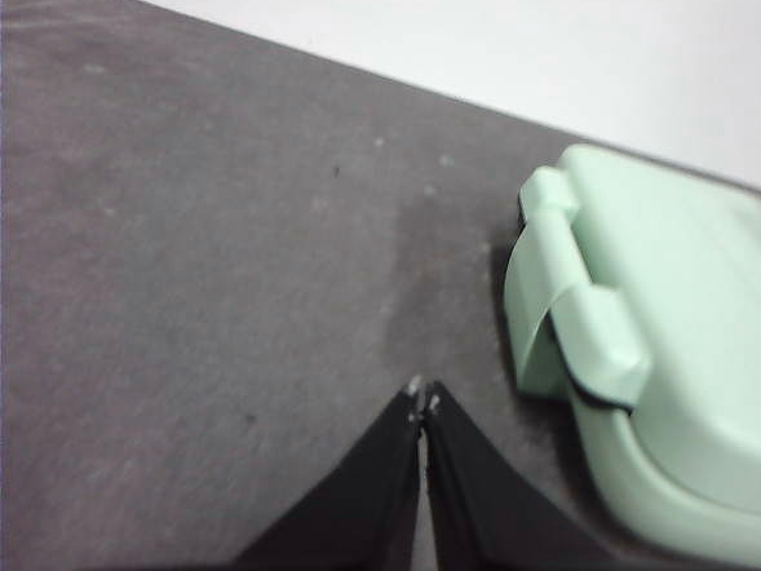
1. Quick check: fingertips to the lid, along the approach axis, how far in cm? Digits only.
11.1
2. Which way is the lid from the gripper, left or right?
right
